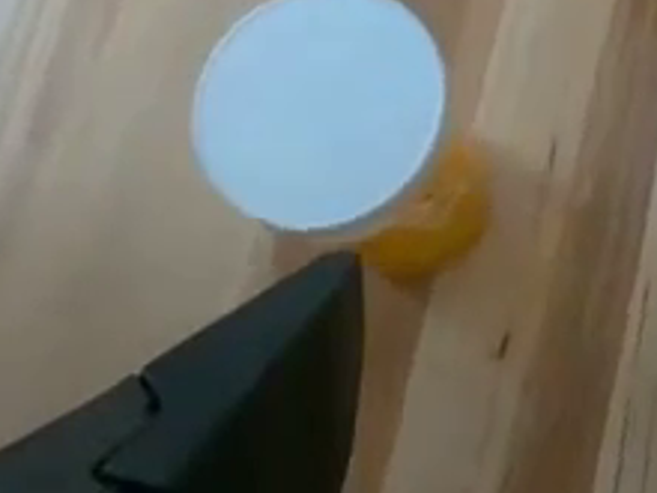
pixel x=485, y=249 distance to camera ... 21.7 cm
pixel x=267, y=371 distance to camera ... 7.9 cm
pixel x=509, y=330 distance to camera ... 21.1 cm
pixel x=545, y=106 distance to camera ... 21.9 cm
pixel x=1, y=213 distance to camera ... 25.8 cm
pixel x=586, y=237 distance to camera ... 21.0 cm
